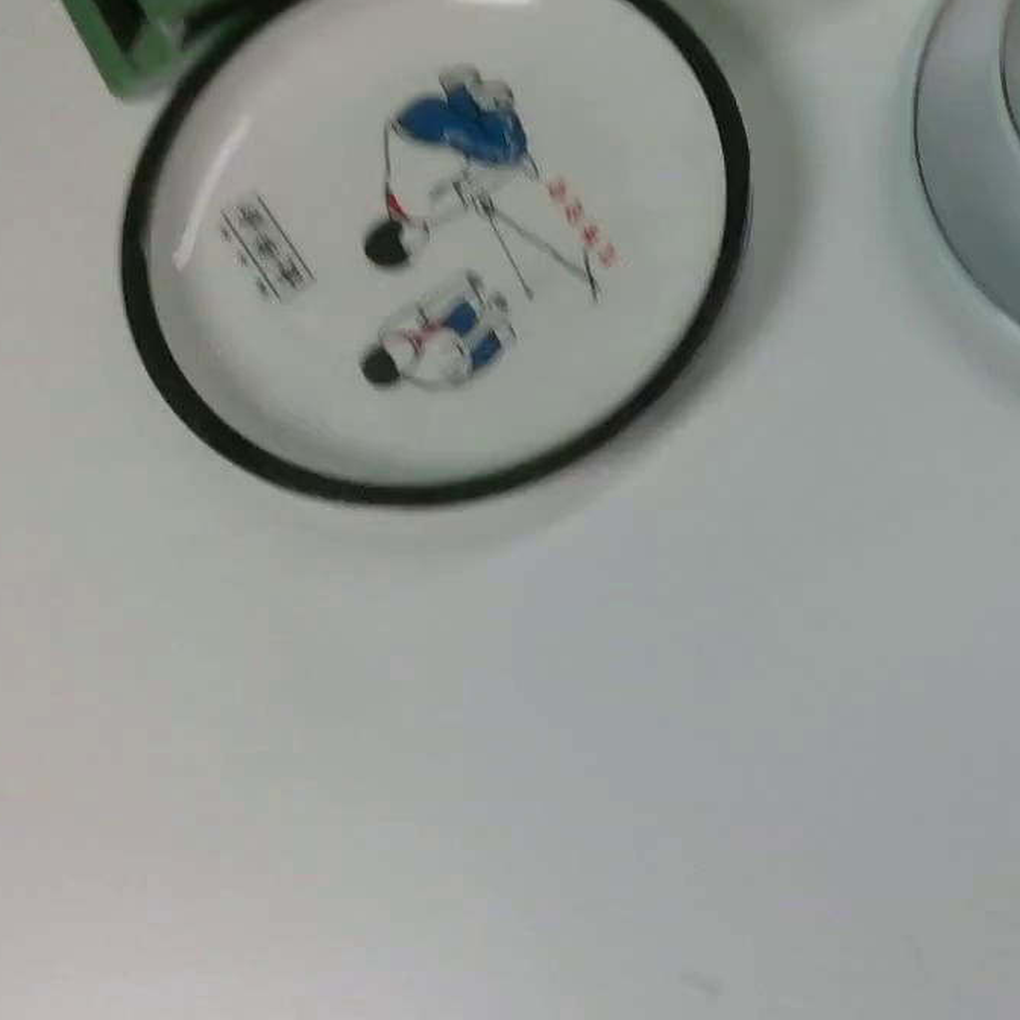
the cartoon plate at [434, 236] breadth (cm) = 18.5
